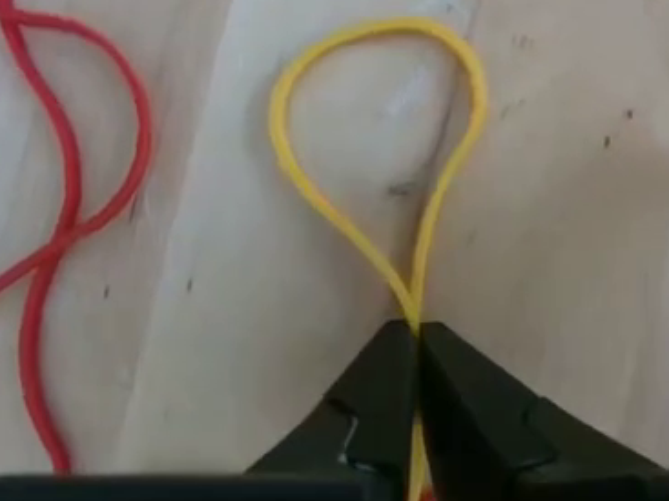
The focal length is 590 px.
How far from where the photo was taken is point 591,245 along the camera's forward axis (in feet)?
0.337

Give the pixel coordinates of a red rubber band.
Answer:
(59, 243)

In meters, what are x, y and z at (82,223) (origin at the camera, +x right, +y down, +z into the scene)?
(-0.046, -0.005, 0.111)

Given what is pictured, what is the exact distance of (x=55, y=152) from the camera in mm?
113

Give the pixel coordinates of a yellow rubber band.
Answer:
(383,146)

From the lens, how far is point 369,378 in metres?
0.080

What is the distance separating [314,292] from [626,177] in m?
0.059

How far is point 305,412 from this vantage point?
0.108 m

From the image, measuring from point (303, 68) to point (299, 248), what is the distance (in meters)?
0.032

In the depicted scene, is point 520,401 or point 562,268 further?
point 562,268

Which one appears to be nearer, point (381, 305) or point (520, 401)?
point (520, 401)

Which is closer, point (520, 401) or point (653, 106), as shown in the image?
point (520, 401)

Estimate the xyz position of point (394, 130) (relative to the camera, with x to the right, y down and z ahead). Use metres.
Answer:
(0.011, -0.022, 0.106)

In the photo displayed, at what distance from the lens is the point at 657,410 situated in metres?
0.101

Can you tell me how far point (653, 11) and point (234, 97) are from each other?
3.02 inches

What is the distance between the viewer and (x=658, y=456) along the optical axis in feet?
0.333

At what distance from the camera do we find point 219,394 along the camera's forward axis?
109 mm

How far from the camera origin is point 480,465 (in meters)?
0.071
